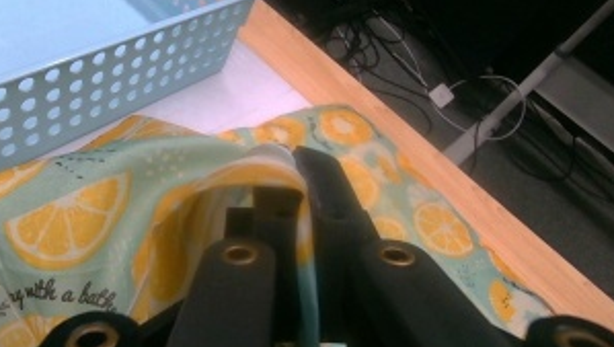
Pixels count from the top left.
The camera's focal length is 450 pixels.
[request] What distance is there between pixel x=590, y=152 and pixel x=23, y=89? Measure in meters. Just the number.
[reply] 2.05
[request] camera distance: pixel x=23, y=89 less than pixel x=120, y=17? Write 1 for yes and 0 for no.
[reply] 1
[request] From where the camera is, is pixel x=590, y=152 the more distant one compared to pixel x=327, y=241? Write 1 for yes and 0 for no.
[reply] 1
